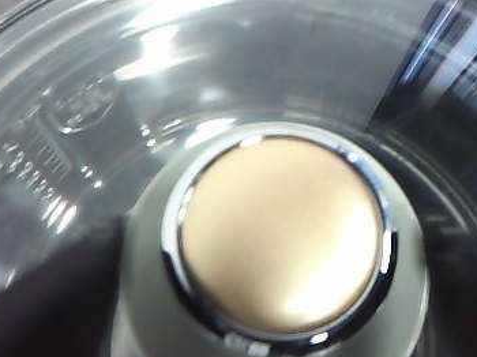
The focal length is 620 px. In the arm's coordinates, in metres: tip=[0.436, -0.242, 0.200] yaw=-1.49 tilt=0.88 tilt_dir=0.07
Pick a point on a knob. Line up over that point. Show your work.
Knob: pixel (282, 251)
Spot straight below the gripper: (275, 233)
Gap right in the image ≈ 0.001 m
Gap up in the image ≈ -0.007 m
Image right, in the arm's axes = (cos(yaw), sin(yaw)) = (cos(-1.49), sin(-1.49)) = (0.081, -0.997)
Image up, in the arm's axes = (-sin(yaw), cos(yaw)) = (0.997, 0.081)
Move = gap right × image right + gap up × image up = 0.001 × (0.081, -0.997) + (-0.007) × (0.997, 0.081) = (-0.007, -0.002) m
Goal = tip + move = (0.436, -0.242) + (-0.007, -0.002) = (0.429, -0.244) m
Distance to move = √((-0.007)² + (-0.002)²) = 0.007 m
Lined up to begin with (within 0.02 m)? 0.007 < 0.02, so yes
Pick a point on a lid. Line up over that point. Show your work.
Lid: pixel (240, 53)
Spot straight below the gripper: (275, 233)
Gap right in the image ≈ -0.012 m
Gap up in the image ≈ 0.082 m
Image right, in the arm's axes = (cos(yaw), sin(yaw)) = (cos(-1.49), sin(-1.49)) = (0.081, -0.997)
Image up, in the arm's axes = (-sin(yaw), cos(yaw)) = (0.997, 0.081)
Move = gap right × image right + gap up × image up = -0.012 × (0.081, -0.997) + 0.082 × (0.997, 0.081) = (0.081, 0.019) m
Goal = tip + move = (0.436, -0.242) + (0.081, 0.019) = (0.517, -0.223) m
Distance to move = √(0.081² + 0.019²) = 0.083 m
Lined up to begin with (within 0.02 m)? 0.083 ≥ 0.02, so no
